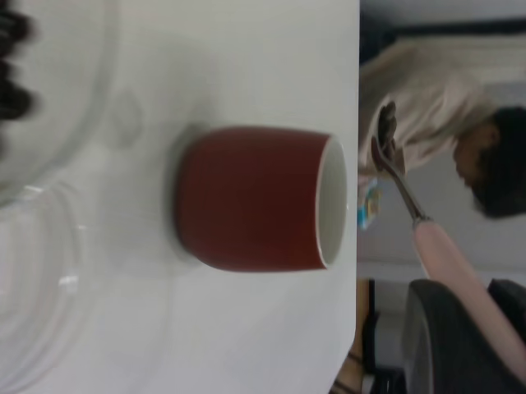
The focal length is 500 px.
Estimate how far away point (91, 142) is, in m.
0.233
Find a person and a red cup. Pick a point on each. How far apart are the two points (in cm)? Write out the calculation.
Person: pixel (436, 107), depth ≈ 120.5 cm
Red cup: pixel (246, 198), depth ≈ 27.5 cm
Gap in the image plane ≈ 46.8 cm
Depth gap = 120.5 - 27.5 = 93.0 cm
Straight-line distance = √(gap in the image plane² + depth gap²) = √(46.8² + 93.0²) = 104.1 cm
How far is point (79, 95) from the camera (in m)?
0.224
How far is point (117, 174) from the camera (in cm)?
25.1
